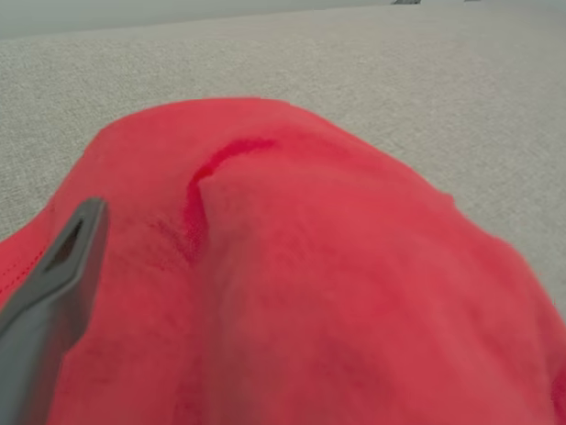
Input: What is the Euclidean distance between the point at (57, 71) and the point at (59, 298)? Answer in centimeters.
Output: 24.0
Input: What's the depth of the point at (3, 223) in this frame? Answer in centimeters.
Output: 17.2
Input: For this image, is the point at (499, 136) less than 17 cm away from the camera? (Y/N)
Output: N
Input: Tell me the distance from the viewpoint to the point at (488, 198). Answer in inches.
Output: 11.1
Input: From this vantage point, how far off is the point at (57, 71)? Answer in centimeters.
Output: 26.2
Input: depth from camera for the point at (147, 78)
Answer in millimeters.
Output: 278
